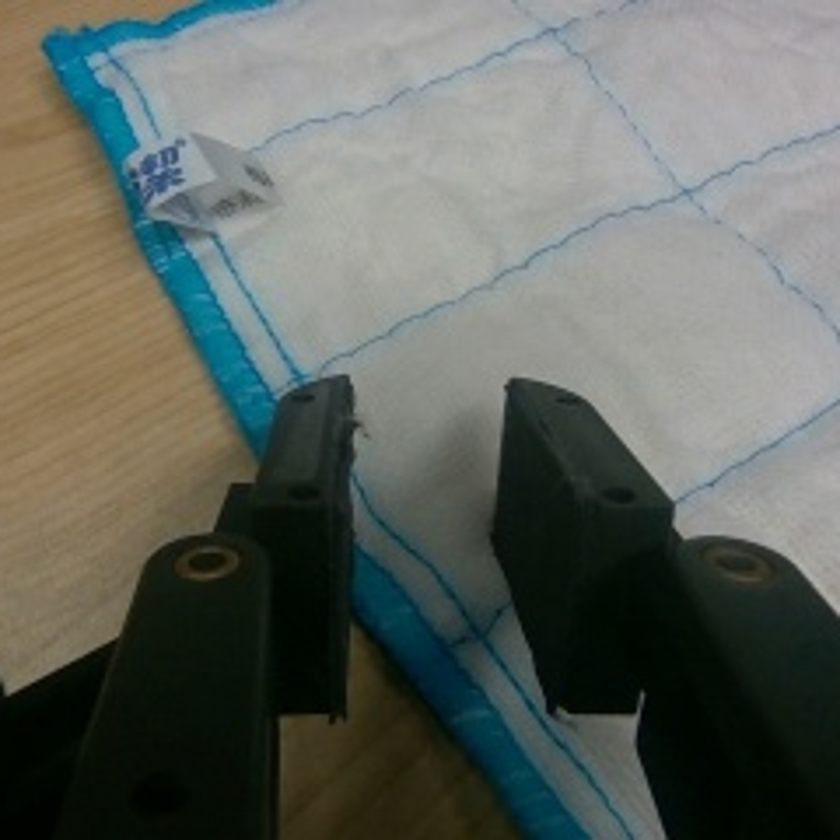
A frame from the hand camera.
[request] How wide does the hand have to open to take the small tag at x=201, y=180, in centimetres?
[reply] 2.2cm
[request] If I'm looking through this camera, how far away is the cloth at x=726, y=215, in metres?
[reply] 0.139m
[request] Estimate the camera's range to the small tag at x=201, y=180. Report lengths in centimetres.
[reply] 13.2cm
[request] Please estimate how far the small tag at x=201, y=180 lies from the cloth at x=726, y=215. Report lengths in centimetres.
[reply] 9.6cm
